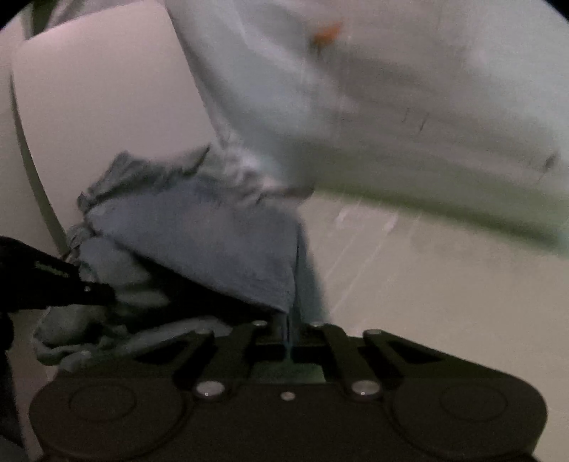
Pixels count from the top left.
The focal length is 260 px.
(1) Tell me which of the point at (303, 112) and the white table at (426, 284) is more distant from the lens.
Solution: Of the point at (303, 112) and the white table at (426, 284), the one farther from the camera is the point at (303, 112).
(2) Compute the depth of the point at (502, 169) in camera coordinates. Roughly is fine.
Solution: Along the camera's viewing axis, the point at (502, 169) is 0.27 m out.
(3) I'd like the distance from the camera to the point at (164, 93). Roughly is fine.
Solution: In camera coordinates, the point at (164, 93) has a depth of 0.45 m.
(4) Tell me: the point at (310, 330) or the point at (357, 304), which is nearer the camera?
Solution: From the camera's viewpoint, the closer of the point at (310, 330) and the point at (357, 304) is the point at (310, 330).
